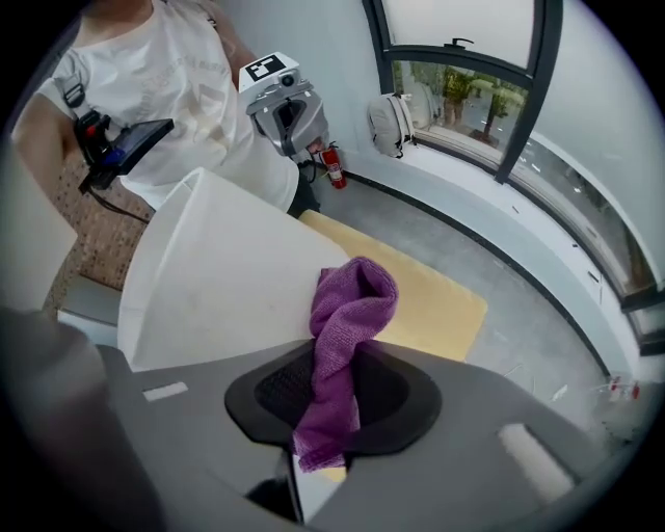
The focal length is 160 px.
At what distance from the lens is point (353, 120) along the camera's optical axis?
910 mm

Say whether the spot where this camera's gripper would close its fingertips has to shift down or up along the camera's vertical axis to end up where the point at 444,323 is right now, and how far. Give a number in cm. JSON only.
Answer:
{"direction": "down", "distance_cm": 8.7}

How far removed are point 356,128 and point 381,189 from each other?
0.560 metres

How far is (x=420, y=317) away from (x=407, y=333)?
4.6 centimetres

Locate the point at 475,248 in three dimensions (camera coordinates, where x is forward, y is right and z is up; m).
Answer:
(0.937, 1.031, 0.104)

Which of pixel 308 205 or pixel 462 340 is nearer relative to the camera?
pixel 462 340

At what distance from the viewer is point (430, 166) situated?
2.875 feet

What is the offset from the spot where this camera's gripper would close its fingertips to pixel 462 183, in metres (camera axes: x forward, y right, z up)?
(0.667, 0.812, 0.558)

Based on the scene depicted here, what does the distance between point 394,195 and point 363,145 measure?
493mm

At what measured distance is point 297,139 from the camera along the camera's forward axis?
162mm

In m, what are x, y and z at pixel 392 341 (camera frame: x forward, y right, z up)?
(0.332, 0.131, -0.182)

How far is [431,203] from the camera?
103.7 cm

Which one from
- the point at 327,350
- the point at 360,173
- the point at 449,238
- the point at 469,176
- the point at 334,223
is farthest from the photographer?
the point at 360,173

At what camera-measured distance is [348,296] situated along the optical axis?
0.365 ft

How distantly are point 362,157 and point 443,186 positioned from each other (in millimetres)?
693

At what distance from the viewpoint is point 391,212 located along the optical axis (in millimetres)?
1241

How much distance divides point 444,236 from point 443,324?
991mm

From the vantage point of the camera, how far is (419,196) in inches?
42.85

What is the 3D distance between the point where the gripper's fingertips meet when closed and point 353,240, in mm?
369

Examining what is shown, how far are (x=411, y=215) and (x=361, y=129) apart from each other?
2.535 feet

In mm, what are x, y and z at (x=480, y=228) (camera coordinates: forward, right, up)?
(846, 998, 241)

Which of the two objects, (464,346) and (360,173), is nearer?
(464,346)

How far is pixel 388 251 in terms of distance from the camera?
16.17 inches

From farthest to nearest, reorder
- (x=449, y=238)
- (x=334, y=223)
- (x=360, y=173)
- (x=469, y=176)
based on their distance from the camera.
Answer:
1. (x=360, y=173)
2. (x=449, y=238)
3. (x=469, y=176)
4. (x=334, y=223)

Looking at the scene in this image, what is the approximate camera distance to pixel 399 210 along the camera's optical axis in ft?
4.024

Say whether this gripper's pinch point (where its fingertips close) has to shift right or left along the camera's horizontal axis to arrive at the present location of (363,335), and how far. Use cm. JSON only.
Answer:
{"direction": "right", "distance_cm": 2.5}
